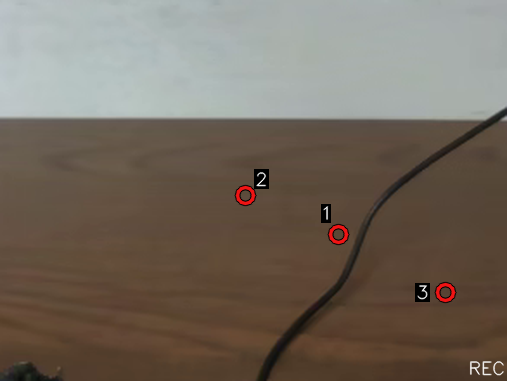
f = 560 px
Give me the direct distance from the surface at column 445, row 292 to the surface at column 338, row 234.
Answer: 9.8 centimeters
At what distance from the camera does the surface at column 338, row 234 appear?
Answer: 42.3 centimeters
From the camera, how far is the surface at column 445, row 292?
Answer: 35.3 centimeters
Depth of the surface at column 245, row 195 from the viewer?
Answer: 49.0 centimeters
